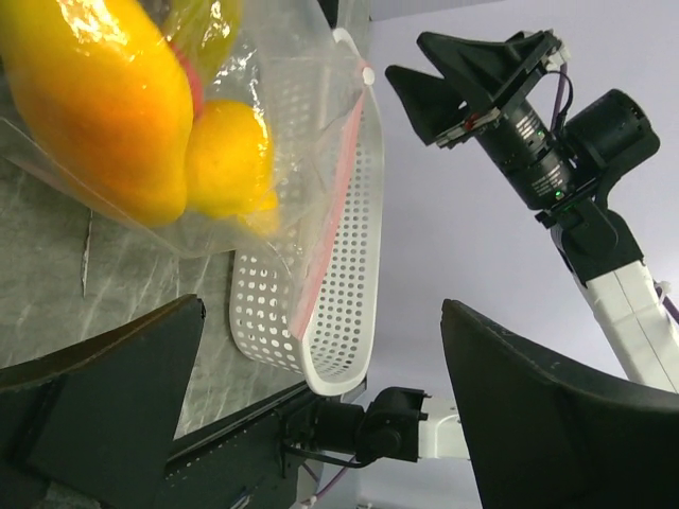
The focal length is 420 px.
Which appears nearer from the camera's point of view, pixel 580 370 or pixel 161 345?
pixel 580 370

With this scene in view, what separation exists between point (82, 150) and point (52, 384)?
11.9 cm

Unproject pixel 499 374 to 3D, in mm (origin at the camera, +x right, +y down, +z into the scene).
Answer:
(38, 27, 96)

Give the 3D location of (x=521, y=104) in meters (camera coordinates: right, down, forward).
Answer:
(0.161, -0.134, 0.362)

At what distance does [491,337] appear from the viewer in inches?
4.13

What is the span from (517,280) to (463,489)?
0.399m

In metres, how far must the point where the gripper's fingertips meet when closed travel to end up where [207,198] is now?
0.102

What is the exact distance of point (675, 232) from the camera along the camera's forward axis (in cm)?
68.6

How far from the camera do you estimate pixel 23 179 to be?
0.202m

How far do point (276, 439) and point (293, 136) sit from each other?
0.327 meters

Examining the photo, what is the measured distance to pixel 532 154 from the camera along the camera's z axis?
1.217 feet

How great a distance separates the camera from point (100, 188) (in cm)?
17.7

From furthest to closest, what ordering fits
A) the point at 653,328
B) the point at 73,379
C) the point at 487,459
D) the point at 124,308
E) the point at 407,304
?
the point at 407,304, the point at 653,328, the point at 124,308, the point at 487,459, the point at 73,379

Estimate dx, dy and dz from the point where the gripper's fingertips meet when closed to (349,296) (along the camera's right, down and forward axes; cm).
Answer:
(2.1, 3.3, 39.4)

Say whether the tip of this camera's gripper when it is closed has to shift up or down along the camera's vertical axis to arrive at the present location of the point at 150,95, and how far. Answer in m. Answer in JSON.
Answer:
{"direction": "up", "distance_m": 0.079}

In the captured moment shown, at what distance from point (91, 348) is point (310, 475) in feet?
1.762

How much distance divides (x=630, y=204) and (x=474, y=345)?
2.507 ft

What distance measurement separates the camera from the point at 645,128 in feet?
1.132

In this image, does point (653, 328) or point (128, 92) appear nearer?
point (128, 92)

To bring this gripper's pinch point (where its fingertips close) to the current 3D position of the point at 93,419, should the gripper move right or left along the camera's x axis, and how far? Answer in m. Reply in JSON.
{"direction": "left", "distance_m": 0.044}

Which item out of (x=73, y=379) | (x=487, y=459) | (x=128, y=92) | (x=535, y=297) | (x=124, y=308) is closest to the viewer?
(x=73, y=379)

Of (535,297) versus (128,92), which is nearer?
(128,92)

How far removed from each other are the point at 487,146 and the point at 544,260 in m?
0.442

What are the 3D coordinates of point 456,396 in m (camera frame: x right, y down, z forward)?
(0.038, 0.044, 0.131)

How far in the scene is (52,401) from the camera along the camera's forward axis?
0.072 m

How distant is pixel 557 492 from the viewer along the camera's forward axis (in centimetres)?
7.2

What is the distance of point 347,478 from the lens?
0.727m
